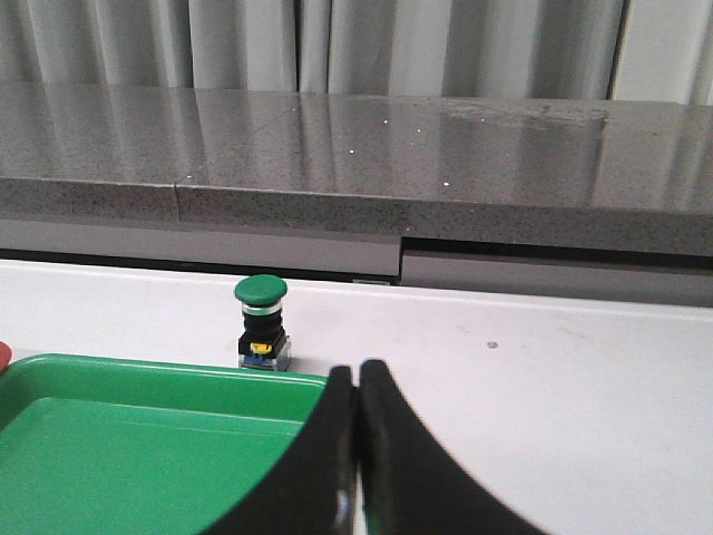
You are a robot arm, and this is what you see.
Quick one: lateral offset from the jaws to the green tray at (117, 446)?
Laterally, the green tray lies away from the gripper tips by 16 centimetres left.
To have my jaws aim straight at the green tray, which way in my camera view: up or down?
As shown by the wrist cam, the gripper reaches the green tray in aim by moving down.
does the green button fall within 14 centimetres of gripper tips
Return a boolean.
false
